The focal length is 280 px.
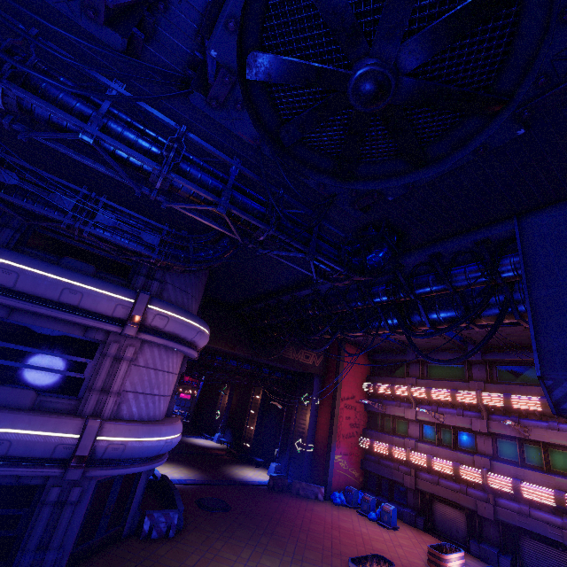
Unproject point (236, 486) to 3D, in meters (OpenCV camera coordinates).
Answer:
(-3.46, 15.11, 21.06)

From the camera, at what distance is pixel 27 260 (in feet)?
30.9

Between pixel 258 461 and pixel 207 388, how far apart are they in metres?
22.9

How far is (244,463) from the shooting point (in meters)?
28.3

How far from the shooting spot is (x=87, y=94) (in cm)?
425

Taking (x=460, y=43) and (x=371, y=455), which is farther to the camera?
(x=371, y=455)

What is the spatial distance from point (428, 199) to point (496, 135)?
11.2 feet

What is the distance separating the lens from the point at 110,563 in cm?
1021

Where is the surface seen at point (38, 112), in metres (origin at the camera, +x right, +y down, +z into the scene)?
(-4.08, -2.84, 4.72)

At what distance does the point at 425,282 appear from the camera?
11203mm

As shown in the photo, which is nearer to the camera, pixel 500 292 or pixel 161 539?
pixel 500 292

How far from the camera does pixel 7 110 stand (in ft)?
15.6

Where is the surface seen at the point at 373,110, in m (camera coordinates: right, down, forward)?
(1.62, -3.12, 5.11)

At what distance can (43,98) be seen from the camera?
464cm

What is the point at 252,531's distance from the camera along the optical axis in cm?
1476

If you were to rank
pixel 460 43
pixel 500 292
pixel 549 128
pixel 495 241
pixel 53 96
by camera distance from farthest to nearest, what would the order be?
1. pixel 500 292
2. pixel 495 241
3. pixel 549 128
4. pixel 53 96
5. pixel 460 43

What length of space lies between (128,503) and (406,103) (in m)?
16.9

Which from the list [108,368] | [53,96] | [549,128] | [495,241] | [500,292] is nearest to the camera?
[53,96]

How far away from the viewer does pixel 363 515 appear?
20172 mm

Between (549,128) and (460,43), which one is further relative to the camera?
(549,128)

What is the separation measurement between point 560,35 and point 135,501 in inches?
730

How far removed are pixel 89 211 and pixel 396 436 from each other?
26111mm

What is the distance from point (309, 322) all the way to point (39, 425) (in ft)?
43.1
